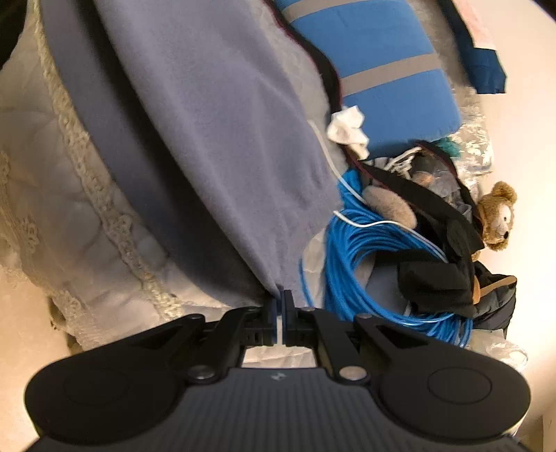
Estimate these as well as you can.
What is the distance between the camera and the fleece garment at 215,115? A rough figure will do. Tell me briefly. 140 millimetres or so.
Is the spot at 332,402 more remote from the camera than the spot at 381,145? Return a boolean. false
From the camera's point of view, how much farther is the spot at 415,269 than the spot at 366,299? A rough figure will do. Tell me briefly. Roughly 64 millimetres.
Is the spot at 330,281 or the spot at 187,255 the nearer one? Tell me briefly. the spot at 187,255
